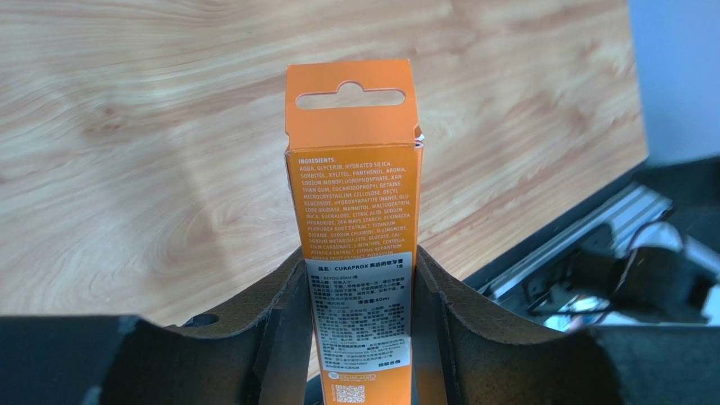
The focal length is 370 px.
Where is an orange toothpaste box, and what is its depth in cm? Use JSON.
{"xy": [353, 155], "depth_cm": 9.7}
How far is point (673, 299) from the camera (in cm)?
38.3
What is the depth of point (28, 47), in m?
0.237
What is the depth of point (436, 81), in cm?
39.0
